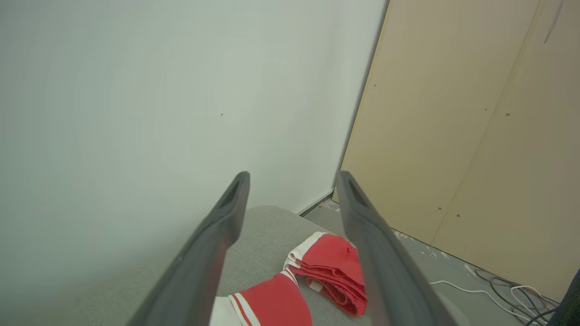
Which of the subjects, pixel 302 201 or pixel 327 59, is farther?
pixel 302 201

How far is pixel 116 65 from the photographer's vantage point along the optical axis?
324 mm

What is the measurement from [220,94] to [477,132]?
3.481 ft

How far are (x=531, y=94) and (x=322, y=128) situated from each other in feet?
2.741

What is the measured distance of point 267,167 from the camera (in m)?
0.729

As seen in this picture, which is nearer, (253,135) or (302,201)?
(253,135)

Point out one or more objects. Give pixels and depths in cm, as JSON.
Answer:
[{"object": "tan panel", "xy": [476, 136], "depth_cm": 92.5}, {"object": "garment", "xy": [276, 304], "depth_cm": 28.3}]

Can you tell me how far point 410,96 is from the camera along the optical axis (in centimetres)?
102.4

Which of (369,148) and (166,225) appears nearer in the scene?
(166,225)

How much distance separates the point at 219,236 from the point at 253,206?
0.684 meters

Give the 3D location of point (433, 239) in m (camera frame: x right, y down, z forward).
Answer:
(0.731, 0.348, 1.096)

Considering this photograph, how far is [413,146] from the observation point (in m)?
1.060

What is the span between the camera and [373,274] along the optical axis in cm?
6.6

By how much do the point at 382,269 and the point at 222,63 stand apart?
0.517m

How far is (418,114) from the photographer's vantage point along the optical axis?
3.356ft

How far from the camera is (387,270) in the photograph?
63 millimetres

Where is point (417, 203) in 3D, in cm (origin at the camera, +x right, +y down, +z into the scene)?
(64.7, 16.3, 110.3)

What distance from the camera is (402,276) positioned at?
0.059 meters
